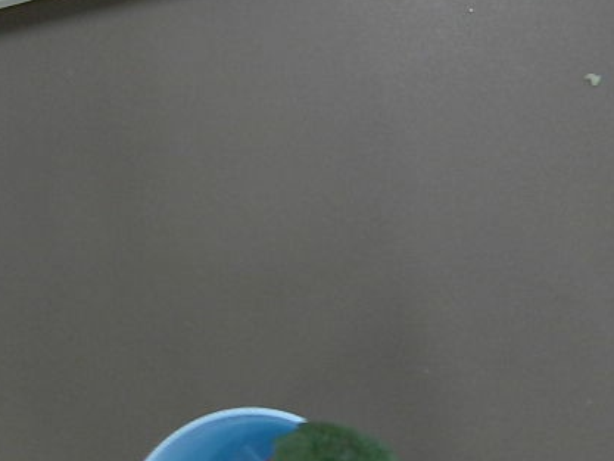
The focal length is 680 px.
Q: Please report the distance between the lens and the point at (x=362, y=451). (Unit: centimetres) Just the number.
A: 14.7
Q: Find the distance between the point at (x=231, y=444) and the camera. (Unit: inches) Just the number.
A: 8.7
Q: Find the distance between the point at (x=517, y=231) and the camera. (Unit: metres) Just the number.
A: 0.279
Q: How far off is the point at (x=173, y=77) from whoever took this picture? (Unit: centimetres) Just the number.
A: 30.6
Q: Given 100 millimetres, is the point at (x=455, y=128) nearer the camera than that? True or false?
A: False.
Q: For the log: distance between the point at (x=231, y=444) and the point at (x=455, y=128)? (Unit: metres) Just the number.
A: 0.158
